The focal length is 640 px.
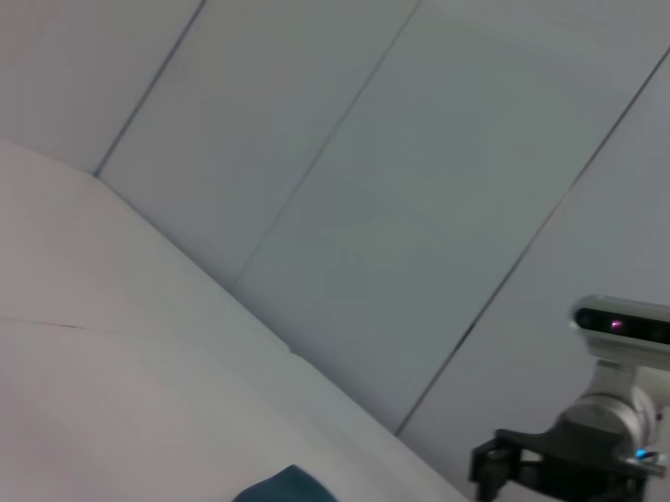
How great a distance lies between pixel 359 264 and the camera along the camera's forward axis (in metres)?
1.037

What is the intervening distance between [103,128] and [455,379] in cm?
80.0

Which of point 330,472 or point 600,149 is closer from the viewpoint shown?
point 330,472

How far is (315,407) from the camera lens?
0.841 meters

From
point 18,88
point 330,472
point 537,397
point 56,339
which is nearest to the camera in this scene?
point 56,339

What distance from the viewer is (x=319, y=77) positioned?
1125 millimetres

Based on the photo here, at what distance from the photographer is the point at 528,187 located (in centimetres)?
95.4

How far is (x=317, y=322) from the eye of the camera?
1.049 meters

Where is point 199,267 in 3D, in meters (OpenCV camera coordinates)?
(-0.234, 0.021, 1.158)

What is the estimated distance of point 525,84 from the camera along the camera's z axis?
0.984 meters

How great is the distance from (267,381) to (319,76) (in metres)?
0.572

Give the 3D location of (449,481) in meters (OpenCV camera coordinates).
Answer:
(0.174, 0.324, 0.920)

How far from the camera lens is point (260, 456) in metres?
0.603

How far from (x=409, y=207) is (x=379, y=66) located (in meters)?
0.256

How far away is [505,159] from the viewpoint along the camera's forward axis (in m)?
0.975

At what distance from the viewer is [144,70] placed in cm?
122.5

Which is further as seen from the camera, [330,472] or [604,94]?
[604,94]

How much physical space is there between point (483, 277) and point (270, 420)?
1.369ft

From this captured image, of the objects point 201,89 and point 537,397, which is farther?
point 201,89

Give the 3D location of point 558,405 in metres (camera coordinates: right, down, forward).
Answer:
(0.316, 0.206, 0.883)

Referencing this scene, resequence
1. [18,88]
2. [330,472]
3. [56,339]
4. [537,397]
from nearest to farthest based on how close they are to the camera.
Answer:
[56,339], [330,472], [537,397], [18,88]

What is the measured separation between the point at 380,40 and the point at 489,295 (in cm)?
47.5

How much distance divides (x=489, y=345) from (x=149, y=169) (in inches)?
28.20
